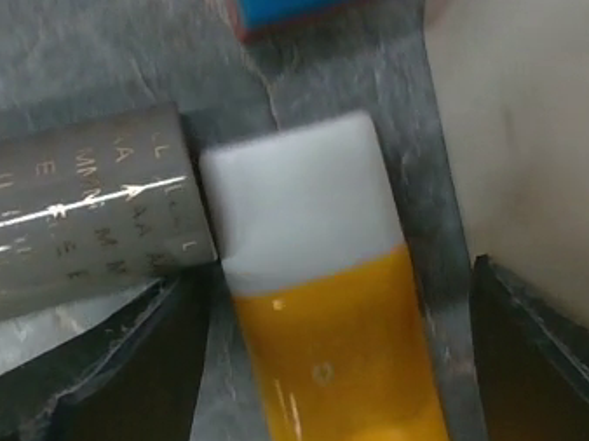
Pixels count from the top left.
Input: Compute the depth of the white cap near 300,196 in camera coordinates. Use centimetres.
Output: Maybe 13.5 cm.
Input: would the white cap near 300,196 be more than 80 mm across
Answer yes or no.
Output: No.
